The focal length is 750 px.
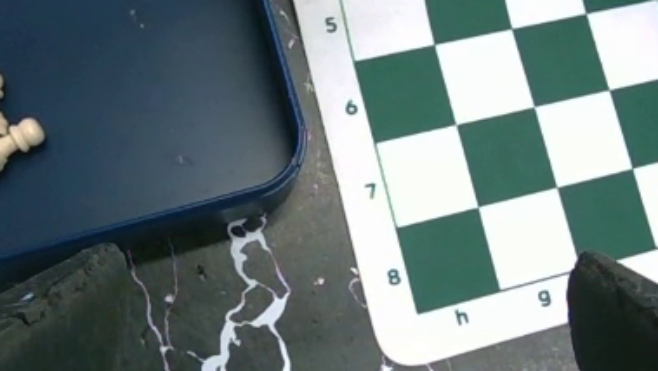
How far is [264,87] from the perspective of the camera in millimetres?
321

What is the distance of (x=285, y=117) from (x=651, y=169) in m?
0.17

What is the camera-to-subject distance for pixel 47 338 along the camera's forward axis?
112 mm

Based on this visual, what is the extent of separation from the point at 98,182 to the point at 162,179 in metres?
0.03

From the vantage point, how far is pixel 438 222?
31.8 centimetres

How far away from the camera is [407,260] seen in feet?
1.03

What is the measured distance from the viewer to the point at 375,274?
31.3cm

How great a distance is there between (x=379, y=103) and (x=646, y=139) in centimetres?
12.2

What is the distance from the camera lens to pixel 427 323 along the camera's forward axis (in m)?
0.31

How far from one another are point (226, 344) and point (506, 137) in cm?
14.7

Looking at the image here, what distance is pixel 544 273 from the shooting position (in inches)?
12.55

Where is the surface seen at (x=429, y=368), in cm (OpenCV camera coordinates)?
(4.2, 7.5, 30.9)

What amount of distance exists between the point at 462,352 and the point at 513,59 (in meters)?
0.13

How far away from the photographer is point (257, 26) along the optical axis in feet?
1.06

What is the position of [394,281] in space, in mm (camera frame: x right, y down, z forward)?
(28, 40, 313)

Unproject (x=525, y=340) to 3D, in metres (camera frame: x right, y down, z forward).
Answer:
(0.083, 0.065, 0.314)

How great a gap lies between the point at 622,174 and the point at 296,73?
0.15 m

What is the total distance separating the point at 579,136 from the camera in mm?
329
